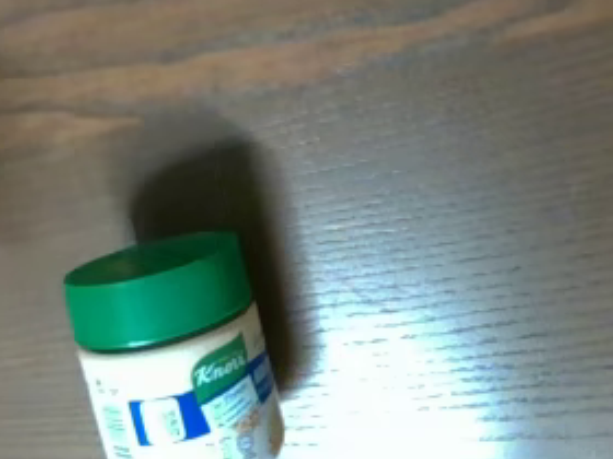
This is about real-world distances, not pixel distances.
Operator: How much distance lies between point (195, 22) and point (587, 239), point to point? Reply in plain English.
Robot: 0.163 m or so.
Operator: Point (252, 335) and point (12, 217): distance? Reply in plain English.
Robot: approx 0.132 m
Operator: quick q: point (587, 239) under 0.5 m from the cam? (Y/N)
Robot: Y
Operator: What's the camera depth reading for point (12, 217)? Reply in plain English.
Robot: About 0.308 m from the camera.
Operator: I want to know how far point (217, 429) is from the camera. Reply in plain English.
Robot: I'd say 0.237 m.
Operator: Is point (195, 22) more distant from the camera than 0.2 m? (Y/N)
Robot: Y
